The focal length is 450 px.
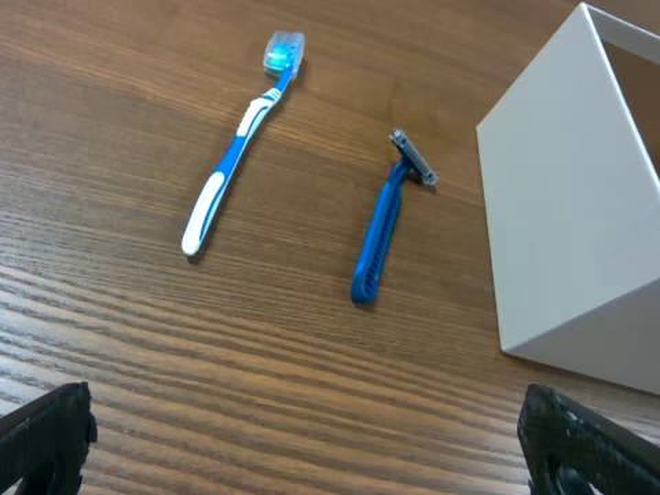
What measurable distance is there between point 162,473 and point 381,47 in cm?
33.6

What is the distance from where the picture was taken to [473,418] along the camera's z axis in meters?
0.221

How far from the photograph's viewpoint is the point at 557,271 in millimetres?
225

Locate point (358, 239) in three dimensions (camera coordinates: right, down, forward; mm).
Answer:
(16, -4, 253)

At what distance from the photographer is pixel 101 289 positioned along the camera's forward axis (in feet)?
0.624

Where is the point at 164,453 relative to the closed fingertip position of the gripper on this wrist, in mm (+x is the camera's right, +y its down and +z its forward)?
(-58, 45, 73)

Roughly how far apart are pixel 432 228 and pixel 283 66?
0.144 m

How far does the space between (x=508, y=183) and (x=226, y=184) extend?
17.7 centimetres

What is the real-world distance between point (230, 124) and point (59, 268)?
12.7 cm

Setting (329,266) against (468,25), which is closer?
(329,266)

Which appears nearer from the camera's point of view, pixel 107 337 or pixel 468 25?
pixel 107 337

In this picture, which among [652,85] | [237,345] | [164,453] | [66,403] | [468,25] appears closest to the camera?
[66,403]

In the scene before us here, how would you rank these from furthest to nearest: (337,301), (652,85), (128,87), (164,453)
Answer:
(652,85) > (128,87) > (337,301) > (164,453)

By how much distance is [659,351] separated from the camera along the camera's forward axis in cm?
21.9

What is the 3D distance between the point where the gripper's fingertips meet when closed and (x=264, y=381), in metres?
0.106

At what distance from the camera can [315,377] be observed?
0.669 ft

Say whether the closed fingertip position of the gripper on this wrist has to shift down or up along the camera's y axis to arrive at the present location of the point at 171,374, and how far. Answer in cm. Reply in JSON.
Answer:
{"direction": "down", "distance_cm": 1.9}

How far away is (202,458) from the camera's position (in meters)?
0.171

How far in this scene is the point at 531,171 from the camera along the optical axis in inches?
10.53

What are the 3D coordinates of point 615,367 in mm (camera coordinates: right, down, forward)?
(151, 64, 242)

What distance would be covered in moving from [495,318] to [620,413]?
0.085 metres

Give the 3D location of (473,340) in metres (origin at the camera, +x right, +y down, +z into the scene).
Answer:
(0.077, 0.050, 0.245)

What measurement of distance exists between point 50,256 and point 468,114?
1.001 ft

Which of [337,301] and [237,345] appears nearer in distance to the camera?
[237,345]

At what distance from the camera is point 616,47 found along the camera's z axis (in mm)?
285

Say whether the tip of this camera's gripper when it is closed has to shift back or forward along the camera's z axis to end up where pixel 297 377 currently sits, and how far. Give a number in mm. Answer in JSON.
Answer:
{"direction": "forward", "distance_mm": 106}

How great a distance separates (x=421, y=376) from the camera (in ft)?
0.730
